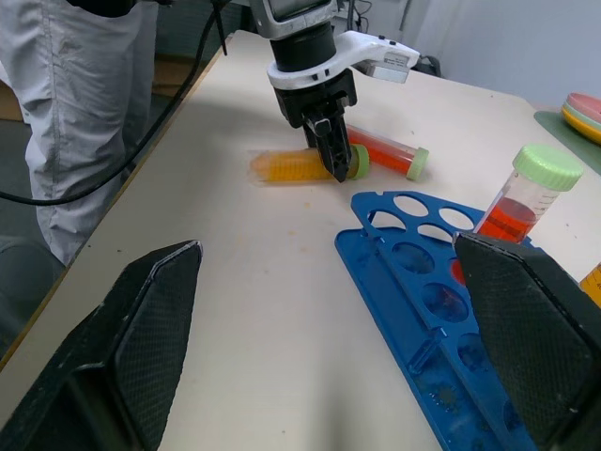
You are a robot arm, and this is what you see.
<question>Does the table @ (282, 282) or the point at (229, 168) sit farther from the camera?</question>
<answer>the point at (229, 168)</answer>
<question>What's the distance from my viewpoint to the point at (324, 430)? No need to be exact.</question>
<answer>183mm</answer>
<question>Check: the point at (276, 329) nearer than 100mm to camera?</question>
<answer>no</answer>
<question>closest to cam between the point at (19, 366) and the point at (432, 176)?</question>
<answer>the point at (19, 366)</answer>
